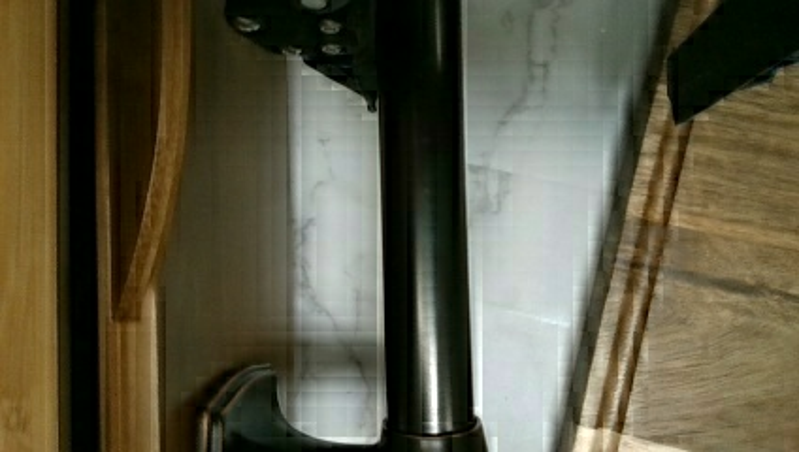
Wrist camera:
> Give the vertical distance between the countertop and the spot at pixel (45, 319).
The spot at pixel (45, 319) is 12.5 centimetres above the countertop.
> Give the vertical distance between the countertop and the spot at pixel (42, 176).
Measured up from the countertop, the spot at pixel (42, 176) is at 12.5 centimetres.
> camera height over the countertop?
The camera is 21.9 centimetres above the countertop.
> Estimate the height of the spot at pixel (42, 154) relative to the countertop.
The spot at pixel (42, 154) is 12.5 centimetres above the countertop.
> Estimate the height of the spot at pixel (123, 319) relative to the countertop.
Measured up from the countertop, the spot at pixel (123, 319) is at 11.4 centimetres.
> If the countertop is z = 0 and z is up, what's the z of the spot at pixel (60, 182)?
Relative to the countertop, the height of the spot at pixel (60, 182) is 12.4 centimetres.
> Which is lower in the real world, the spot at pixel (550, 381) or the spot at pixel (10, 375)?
The one that's lower is the spot at pixel (550, 381).
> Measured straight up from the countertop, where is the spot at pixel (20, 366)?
Relative to the countertop, the height of the spot at pixel (20, 366) is 12.5 centimetres.
